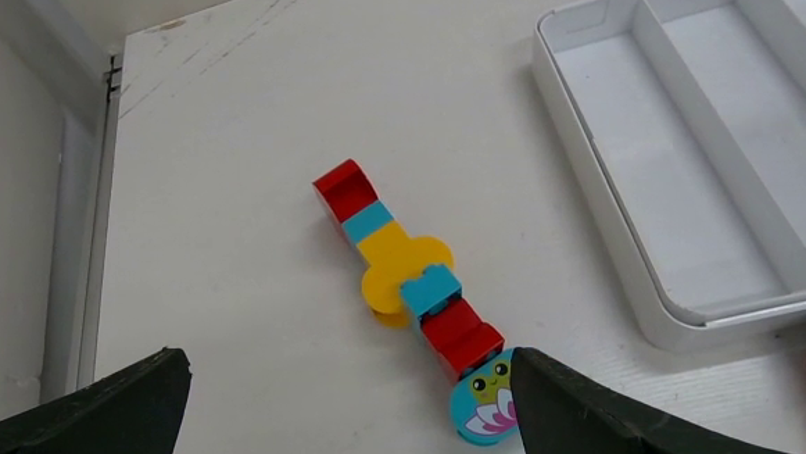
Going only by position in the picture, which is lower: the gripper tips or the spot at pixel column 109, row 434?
the spot at pixel column 109, row 434
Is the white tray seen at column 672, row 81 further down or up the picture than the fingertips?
up
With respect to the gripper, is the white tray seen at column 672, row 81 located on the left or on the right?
right
